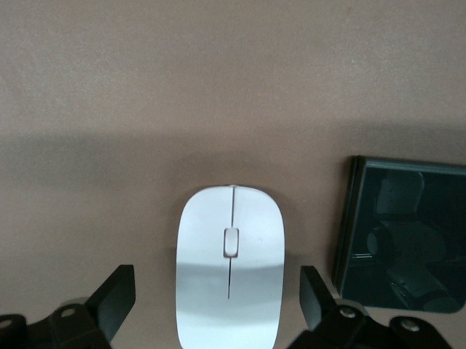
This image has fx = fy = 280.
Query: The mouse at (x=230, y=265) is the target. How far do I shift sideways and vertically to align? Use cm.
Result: 0.8 centimeters to the right / 1.9 centimeters up
